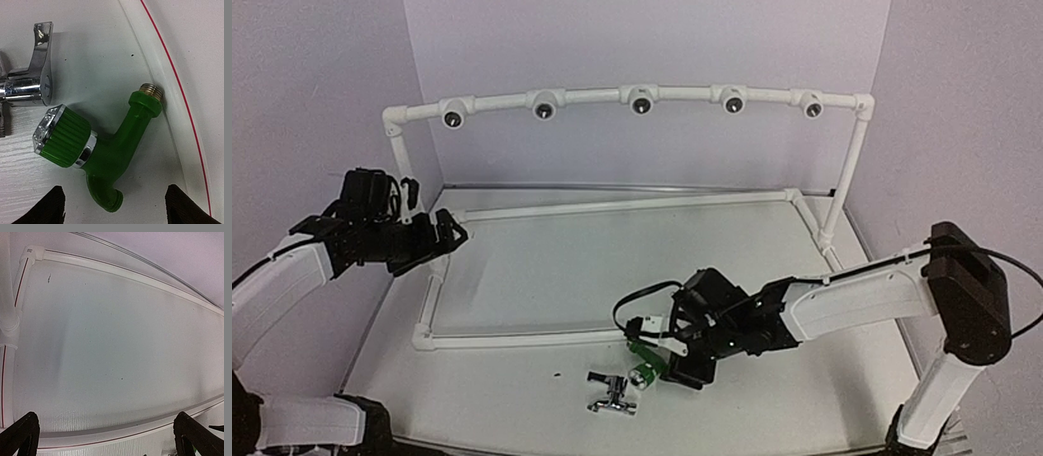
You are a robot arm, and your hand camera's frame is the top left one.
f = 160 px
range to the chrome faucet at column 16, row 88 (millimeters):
97
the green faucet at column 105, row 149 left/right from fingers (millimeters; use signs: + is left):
9
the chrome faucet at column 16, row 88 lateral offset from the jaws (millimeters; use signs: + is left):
71
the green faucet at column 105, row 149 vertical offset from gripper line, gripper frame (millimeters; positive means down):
-17
